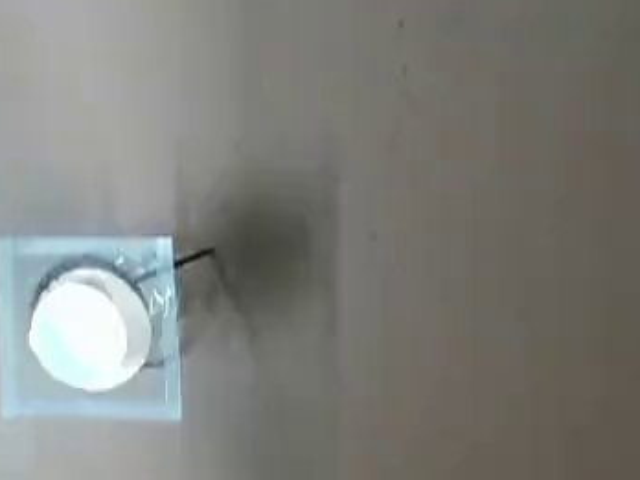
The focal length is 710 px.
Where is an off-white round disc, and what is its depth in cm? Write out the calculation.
Pixel: (92, 322)
Edge pixels: (47, 288), (133, 374)
Span in pixels = √((133 - 47)² + (374 - 288)²) = 122 px
Physical span ≈ 7.9 cm
Distance = focal length · physical span / span in pixels = 710 · 7.9 / 122 = 46.0 cm
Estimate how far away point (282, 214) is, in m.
0.598
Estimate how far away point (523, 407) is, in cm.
60.8
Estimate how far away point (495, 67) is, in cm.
57.4
